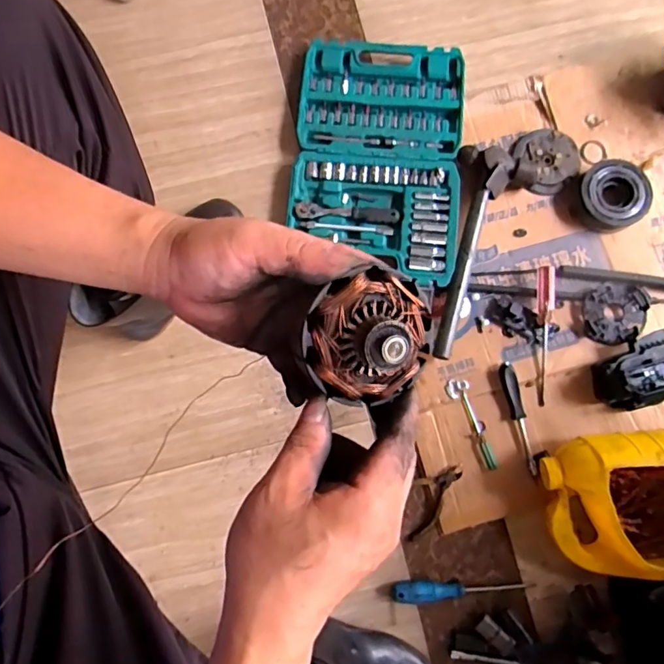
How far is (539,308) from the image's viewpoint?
2.452 ft

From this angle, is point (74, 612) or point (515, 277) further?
point (515, 277)

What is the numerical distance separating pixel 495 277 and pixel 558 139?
0.819 ft

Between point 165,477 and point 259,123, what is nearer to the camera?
point 165,477

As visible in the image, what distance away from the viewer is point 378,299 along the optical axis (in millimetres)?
278

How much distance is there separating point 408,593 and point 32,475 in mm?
496

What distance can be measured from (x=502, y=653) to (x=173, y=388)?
22.71 inches

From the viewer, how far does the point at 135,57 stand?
0.842m

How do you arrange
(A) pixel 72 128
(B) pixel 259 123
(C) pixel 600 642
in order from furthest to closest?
1. (B) pixel 259 123
2. (C) pixel 600 642
3. (A) pixel 72 128

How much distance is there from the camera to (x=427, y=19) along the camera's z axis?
2.850ft

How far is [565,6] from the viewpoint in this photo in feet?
2.893

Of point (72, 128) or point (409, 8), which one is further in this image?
point (409, 8)

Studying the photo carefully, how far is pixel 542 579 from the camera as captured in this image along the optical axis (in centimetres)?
71.4

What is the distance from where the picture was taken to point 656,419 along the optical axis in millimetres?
723

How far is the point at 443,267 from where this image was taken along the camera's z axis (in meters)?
0.749

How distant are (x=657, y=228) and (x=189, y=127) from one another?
0.752m

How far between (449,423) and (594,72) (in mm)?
629

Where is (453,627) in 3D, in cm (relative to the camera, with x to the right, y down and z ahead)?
(16.6, 40.3, 70.1)

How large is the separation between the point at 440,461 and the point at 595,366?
262 mm

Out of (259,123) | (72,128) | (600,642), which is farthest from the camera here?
(259,123)

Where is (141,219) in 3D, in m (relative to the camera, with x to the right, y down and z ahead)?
(-0.108, -0.064, 0.292)

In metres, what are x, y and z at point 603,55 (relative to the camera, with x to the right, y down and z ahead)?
(0.453, -0.461, 0.859)

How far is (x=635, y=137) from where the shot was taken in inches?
32.30
